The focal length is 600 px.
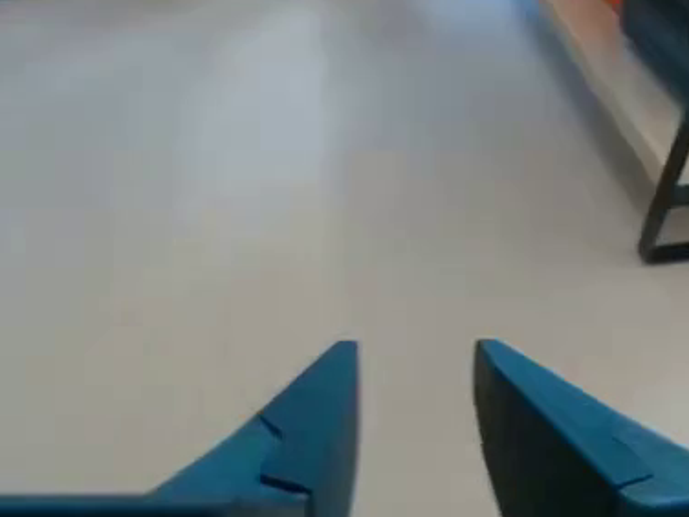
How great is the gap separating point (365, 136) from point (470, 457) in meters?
0.209

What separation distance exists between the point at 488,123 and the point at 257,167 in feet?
0.453

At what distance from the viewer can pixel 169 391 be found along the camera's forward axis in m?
0.243

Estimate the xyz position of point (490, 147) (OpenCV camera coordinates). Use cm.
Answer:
(8.3, -6.3, 33.7)

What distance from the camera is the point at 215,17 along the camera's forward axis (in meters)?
0.506

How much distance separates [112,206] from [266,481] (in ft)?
1.000

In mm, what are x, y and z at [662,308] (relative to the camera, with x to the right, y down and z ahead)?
(135, 21, 244)

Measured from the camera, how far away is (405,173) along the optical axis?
32.7 cm

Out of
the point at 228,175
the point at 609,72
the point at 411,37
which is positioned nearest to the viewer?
the point at 609,72

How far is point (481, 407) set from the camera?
99 millimetres

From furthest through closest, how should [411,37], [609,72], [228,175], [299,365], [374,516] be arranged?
[411,37] → [228,175] → [609,72] → [299,365] → [374,516]

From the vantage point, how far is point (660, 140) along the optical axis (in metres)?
0.250

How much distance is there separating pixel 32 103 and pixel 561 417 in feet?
1.485

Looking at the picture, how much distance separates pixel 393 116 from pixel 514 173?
90 mm

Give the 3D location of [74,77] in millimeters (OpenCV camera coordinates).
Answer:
(-198, -133, 454)

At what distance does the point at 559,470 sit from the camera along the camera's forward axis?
0.070 meters

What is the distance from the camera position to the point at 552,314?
249mm

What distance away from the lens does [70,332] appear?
0.271 metres

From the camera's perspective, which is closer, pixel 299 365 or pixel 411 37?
pixel 299 365

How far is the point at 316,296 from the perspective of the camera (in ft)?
0.890

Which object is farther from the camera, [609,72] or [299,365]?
[609,72]

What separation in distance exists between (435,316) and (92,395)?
0.475 feet

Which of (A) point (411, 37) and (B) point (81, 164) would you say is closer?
(B) point (81, 164)
